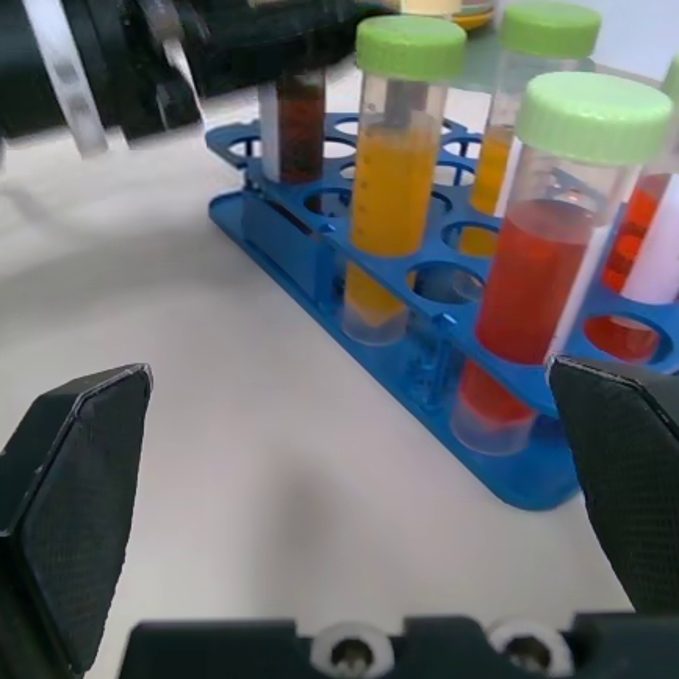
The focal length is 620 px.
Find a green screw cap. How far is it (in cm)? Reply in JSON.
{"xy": [593, 118], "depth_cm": 13.7}
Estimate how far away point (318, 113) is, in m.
0.252
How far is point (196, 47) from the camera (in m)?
0.195
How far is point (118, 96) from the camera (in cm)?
19.8
